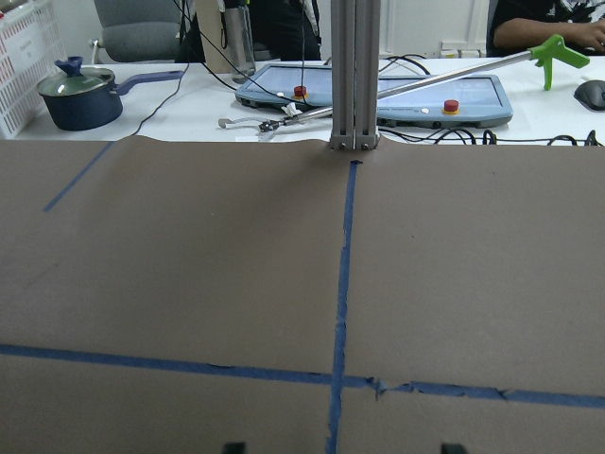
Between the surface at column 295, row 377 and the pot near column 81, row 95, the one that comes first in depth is the surface at column 295, row 377.
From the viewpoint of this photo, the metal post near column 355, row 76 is 57.4 centimetres away.
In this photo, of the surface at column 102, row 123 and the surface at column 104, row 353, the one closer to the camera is the surface at column 104, row 353.
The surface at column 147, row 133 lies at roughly 97.7 centimetres from the camera.
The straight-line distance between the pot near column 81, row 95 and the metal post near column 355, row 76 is 68.2 centimetres.
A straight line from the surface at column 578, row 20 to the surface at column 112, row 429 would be 163.2 centimetres long.
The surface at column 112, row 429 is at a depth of 33.7 centimetres.
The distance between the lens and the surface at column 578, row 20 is 135.1 centimetres.
